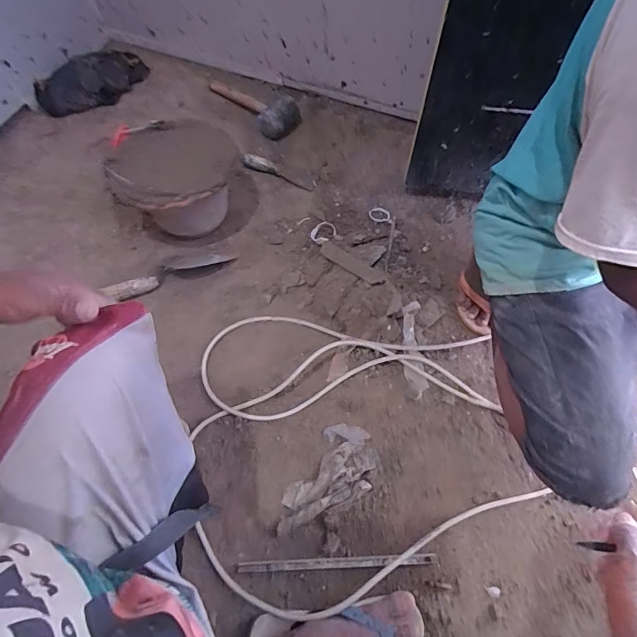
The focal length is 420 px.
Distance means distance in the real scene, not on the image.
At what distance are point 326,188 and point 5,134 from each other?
2.682 ft

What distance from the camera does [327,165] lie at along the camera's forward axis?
1077 mm

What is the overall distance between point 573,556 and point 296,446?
0.486m

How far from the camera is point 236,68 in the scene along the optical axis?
118.6cm

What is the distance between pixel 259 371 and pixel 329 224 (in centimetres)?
36.8

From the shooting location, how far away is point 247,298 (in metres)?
0.887

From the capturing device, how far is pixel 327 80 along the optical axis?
3.614 ft

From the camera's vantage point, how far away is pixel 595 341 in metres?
0.562

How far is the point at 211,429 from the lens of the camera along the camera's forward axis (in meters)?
0.769

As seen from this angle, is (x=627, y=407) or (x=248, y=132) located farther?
(x=248, y=132)

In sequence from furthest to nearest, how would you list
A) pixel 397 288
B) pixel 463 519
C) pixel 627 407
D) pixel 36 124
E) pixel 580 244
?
1. pixel 36 124
2. pixel 397 288
3. pixel 463 519
4. pixel 627 407
5. pixel 580 244

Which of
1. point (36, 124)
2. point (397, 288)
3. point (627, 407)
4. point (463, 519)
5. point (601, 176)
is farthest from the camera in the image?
point (36, 124)

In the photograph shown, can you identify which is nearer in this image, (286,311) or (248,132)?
(286,311)

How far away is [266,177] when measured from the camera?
1.059 meters

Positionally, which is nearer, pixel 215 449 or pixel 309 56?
pixel 215 449

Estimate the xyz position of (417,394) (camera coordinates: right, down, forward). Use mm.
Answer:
(186, 143, 790)

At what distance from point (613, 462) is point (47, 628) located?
620 mm

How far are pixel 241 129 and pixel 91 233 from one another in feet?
1.537

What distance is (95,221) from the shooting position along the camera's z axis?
3.236ft

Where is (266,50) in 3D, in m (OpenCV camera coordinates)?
(-0.143, -0.731, 1.149)

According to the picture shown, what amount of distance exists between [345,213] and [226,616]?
0.805 m

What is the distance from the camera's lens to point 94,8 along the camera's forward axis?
1.153 meters

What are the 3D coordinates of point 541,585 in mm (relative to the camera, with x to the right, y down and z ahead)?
(353, 422, 667)
